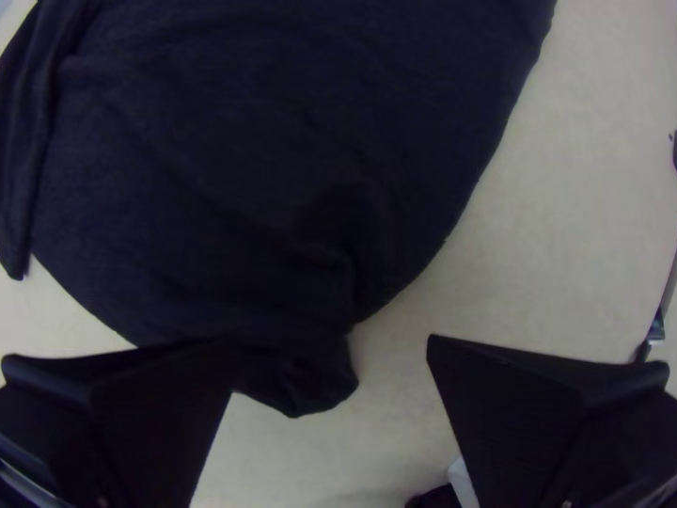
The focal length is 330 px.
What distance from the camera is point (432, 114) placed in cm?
14.8

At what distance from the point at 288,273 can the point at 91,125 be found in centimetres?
15.6

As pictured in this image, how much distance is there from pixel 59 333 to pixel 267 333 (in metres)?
0.157

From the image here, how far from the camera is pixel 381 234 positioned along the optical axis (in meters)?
0.149

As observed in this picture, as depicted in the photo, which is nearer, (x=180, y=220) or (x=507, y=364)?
(x=507, y=364)

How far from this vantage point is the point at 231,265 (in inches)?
5.97

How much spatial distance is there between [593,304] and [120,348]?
11.43 inches

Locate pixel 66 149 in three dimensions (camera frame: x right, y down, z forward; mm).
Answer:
(-175, -69, 146)

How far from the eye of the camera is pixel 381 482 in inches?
6.32

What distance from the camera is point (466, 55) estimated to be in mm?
145

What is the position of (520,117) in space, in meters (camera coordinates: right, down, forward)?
(0.102, -0.077, 0.150)

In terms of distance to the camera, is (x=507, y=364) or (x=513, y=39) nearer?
(x=507, y=364)

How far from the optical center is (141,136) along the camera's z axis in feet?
0.481

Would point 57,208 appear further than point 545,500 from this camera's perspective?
Yes

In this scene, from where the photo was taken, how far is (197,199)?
15.0 cm

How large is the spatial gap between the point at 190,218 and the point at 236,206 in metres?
0.025

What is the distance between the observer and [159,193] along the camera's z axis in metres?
0.149

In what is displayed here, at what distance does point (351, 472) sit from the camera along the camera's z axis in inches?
6.30

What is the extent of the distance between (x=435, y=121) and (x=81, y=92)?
22.1 centimetres

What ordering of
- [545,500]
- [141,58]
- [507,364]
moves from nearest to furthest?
1. [545,500]
2. [507,364]
3. [141,58]

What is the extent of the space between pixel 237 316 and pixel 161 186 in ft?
0.258

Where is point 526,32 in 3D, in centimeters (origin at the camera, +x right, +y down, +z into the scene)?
(11.7, -13.9, 14.2)

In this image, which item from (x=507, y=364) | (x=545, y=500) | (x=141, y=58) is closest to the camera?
(x=545, y=500)
